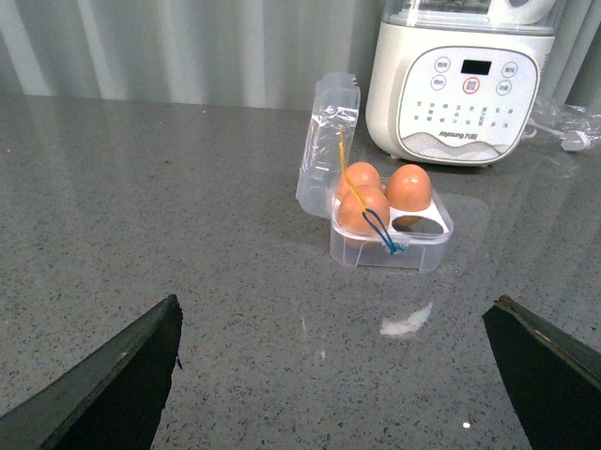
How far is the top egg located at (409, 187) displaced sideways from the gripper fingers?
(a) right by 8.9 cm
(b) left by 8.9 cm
(a)
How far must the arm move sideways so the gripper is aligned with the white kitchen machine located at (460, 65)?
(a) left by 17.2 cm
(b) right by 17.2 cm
(b)
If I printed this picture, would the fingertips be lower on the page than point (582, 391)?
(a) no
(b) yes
(a)
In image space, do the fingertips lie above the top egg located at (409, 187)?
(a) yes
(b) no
(b)
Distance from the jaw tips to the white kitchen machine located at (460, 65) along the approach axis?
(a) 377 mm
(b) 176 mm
(a)
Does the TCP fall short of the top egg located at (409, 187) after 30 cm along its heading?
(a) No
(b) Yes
(a)
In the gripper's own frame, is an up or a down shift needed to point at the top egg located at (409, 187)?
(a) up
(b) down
(b)
